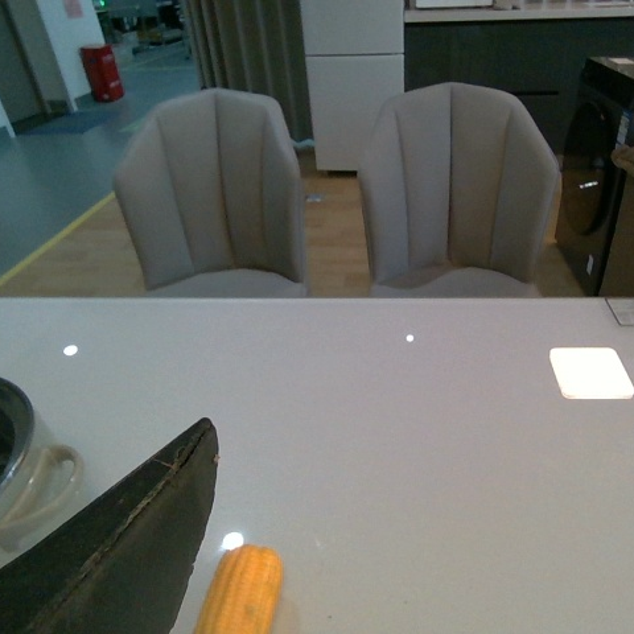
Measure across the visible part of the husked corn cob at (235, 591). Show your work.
True span ≈ 4.8 cm
Edges: (211, 584), (274, 603)
Span in the image = √((274 - 211)² + (603 - 584)²) = 66 px
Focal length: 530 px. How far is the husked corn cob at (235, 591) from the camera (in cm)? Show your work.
Distance = focal length × true span / span in the image = 530 × 4.8 / 66 = 38.5 cm
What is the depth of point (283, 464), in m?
0.548
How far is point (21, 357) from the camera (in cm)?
71.2
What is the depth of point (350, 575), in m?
0.439
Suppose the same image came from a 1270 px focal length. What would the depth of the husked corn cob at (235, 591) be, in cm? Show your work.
Distance = focal length × true span / span in the image = 1270 × 4.8 / 66 = 92.4 cm
